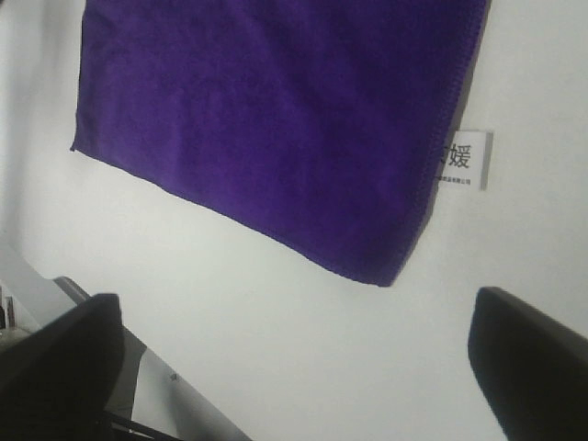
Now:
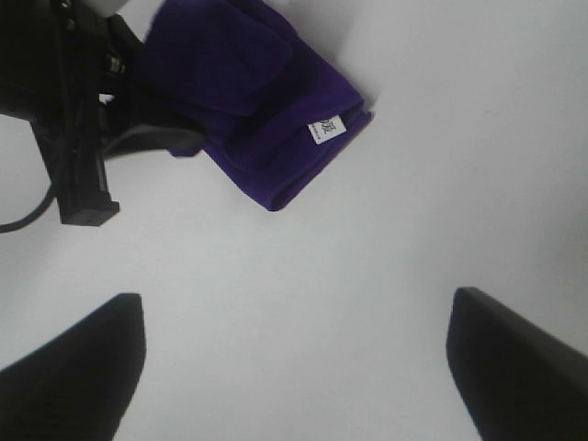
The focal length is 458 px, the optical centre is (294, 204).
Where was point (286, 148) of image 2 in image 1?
out of view
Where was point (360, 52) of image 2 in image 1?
out of view
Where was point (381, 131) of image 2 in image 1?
out of view
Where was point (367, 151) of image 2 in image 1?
out of view
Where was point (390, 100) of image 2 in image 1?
out of view
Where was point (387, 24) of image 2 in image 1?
out of view
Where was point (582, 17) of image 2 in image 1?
out of view
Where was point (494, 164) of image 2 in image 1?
out of view
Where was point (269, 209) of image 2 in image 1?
out of view
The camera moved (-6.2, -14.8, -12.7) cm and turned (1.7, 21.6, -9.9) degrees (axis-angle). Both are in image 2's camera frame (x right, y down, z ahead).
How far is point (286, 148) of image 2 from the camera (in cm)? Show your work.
Same point in image 1: out of view, so can't triangulate
Depth by eye ≈ 32.6 cm
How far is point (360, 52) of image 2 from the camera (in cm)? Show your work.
Same point in image 1: out of view, so can't triangulate
Depth by eye ≈ 32.8 cm
